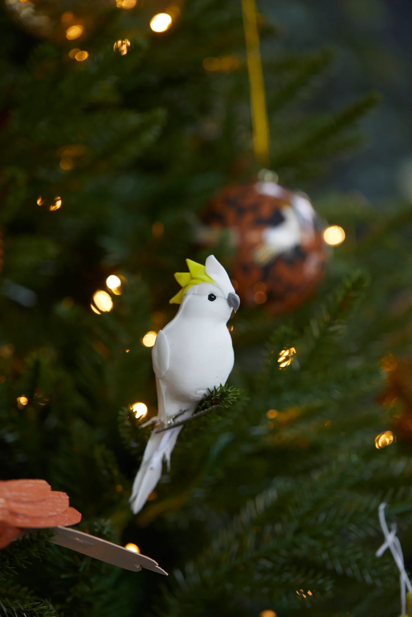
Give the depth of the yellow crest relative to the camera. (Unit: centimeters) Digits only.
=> 40.1
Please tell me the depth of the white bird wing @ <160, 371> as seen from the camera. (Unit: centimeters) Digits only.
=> 37.5
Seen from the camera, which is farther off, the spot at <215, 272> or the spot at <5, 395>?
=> spot at <5, 395>
